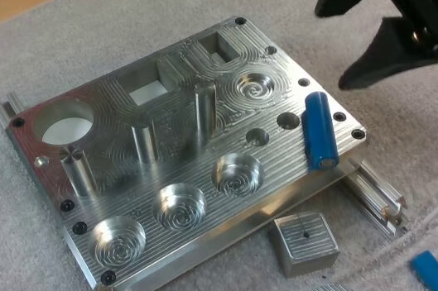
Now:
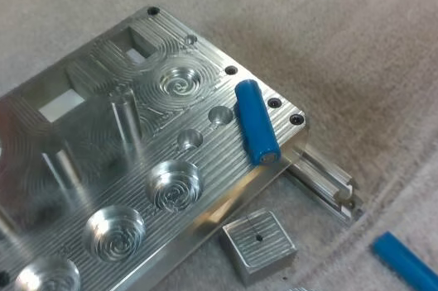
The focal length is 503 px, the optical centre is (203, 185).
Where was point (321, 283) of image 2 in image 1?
[357, 287]
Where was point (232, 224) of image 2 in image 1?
[283, 219]
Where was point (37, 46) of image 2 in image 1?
[131, 40]
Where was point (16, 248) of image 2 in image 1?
[95, 205]
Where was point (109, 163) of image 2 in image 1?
[183, 147]
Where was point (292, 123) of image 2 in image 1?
[353, 137]
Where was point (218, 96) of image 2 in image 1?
[288, 103]
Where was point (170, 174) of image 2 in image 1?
[234, 166]
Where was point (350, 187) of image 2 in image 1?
[399, 205]
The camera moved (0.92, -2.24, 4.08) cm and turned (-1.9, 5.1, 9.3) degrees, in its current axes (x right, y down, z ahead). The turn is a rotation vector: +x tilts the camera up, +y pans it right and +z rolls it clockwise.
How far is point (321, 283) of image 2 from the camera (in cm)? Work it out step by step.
In image 1: (357, 287)
Lens distortion: small
Corrected for the turn = (357, 287) rotated by (1.9, -5.1, -9.3) degrees = (321, 246)
Shift in y = 246 - 283 = -37 px
Pixels from centre = 246 - 185 = 61 px
Depth = (focal length * move down - pixels from centre * move ahead) / shift = (503 * (-2.24) - 61 * 4.08) / (-37) = (-1126.72 - 248.88) / (-37) = -1375.6 / (-37) = 37.2 cm
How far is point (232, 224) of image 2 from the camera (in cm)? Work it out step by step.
In image 1: (283, 219)
Lens distortion: small
Corrected for the turn = (283, 219) rotated by (1.9, -5.1, -9.3) degrees = (241, 192)
Shift in y = 192 - 224 = -32 px
Pixels from centre = 192 - 185 = 7 px
Depth = (focal length * move down - pixels from centre * move ahead) / shift = (503 * (-2.24) - 7 * 4.08) / (-32) = (-1126.72 - 28.56) / (-32) = -1155.28 / (-32) = 36.1 cm
